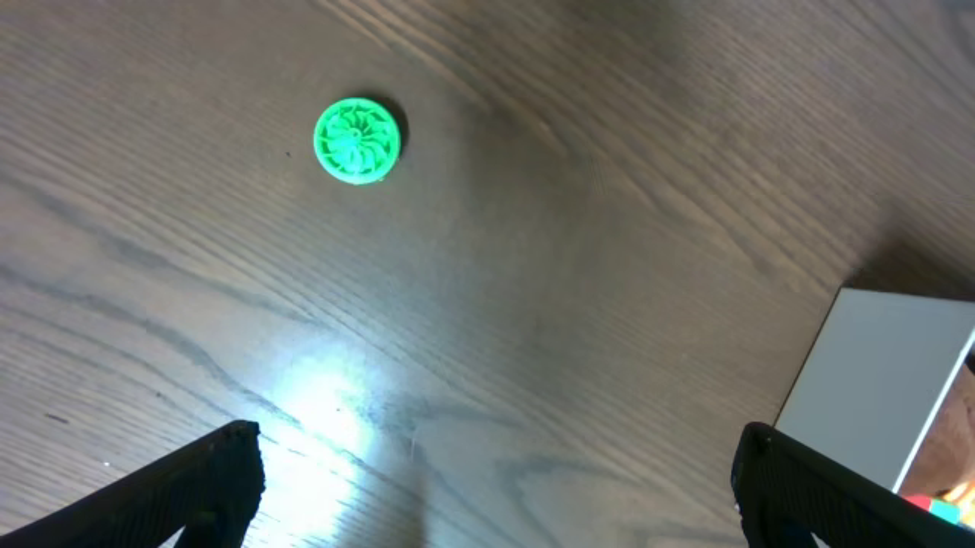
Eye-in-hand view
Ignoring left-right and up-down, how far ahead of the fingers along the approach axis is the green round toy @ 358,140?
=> About 23.6 centimeters.
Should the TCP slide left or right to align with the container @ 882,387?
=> Right.
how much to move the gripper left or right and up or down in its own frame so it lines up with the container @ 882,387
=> Right 24.5 centimeters, down 12.5 centimeters.
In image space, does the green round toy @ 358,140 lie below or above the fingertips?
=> Above.
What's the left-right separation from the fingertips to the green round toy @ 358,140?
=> Left 8.1 centimeters.
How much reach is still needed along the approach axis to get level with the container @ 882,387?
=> About 17.4 centimeters.
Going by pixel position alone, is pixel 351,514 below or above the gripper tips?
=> Below.
